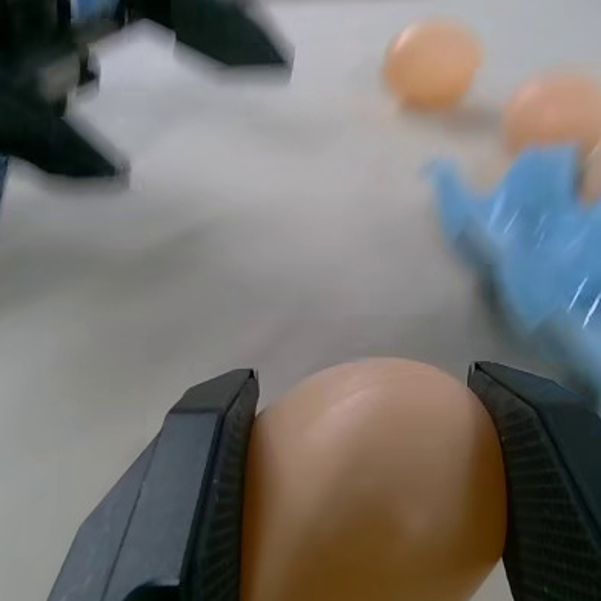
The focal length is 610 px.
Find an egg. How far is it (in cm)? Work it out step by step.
Position in the image: (375, 495)
Edge pixels: (244, 513), (504, 523)
Apparent span = √((504 − 244)² + (523 − 513)²) = 260 px
True span ≈ 3.4 cm
Distance = focal length × true span ÷ apparent span = 610 × 3.4 ÷ 260 = 8.0 cm
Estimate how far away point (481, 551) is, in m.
0.078
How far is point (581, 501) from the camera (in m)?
0.062
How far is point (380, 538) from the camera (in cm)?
7.3
